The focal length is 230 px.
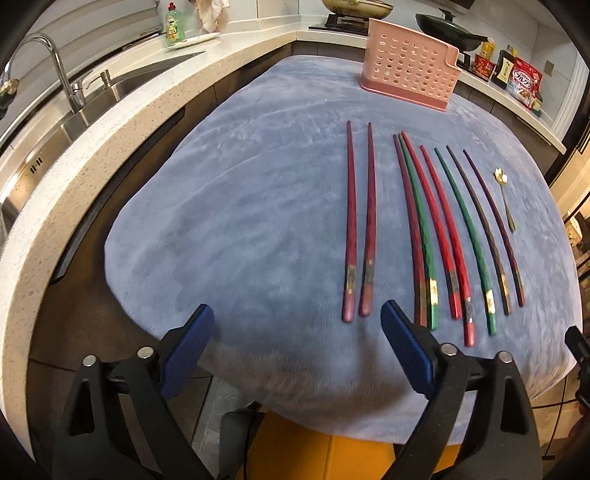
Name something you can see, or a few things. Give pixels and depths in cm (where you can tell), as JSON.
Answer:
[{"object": "pink perforated utensil holder", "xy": [409, 68], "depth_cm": 27.4}, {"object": "orange seat", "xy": [332, 450]}, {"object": "blue-grey cloth", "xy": [257, 206], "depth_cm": 18.8}, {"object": "gold spoon", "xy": [504, 195]}]

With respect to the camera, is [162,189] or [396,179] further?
[396,179]

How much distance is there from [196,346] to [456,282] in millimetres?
191

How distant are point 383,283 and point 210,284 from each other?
0.414 feet

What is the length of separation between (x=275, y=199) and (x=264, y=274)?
0.068 m

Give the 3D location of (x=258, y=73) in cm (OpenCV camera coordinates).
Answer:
(-9.1, -40.7, 44.4)

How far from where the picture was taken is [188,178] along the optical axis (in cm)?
20.2

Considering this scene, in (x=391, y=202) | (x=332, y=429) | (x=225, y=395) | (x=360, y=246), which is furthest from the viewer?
(x=225, y=395)

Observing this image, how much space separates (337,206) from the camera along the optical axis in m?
0.190

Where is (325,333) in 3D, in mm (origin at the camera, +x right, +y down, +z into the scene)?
(19, 61, 139)

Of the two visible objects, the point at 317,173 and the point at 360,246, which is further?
the point at 317,173

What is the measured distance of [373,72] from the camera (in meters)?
0.305

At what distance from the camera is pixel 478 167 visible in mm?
243

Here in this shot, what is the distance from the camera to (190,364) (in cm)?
8.2

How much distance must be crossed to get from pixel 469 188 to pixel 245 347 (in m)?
0.289

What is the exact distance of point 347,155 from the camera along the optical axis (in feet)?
0.740

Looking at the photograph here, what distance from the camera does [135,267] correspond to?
154 mm

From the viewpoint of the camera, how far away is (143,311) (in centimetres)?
14.1
